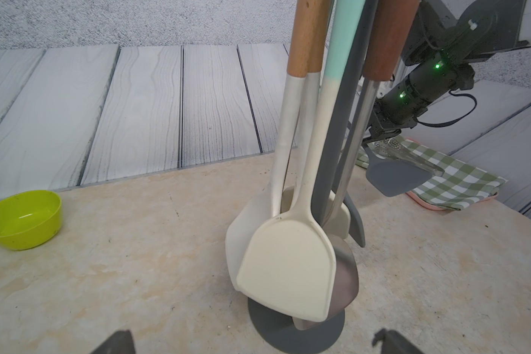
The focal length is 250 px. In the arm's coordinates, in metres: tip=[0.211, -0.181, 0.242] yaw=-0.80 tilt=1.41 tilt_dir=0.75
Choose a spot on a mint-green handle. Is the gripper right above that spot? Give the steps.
Mint-green handle: pixel (341, 41)
Where the gripper would land: below the picture
Offset right in the picture: about 0.055 m
Offset up in the picture: about 0.137 m
Picture right, in the arm's axes = (cos(yaw), sin(yaw)) = (cos(-0.80), sin(-0.80)) = (0.697, -0.717)
Picture up, in the arm's axes = (-sin(yaw), cos(yaw)) = (0.717, 0.697)
Move = offset right * picture right + offset up * picture up = 0.055 * (0.697, -0.717) + 0.137 * (0.717, 0.697) = (0.137, 0.056) m
Target = tip + move = (0.211, -0.181) + (0.137, 0.056) = (0.348, -0.125) m
Length of the move = sqrt(0.137^2 + 0.056^2) = 0.148 m
Lined up (within 0.02 m)? 0.148 >= 0.02, so no
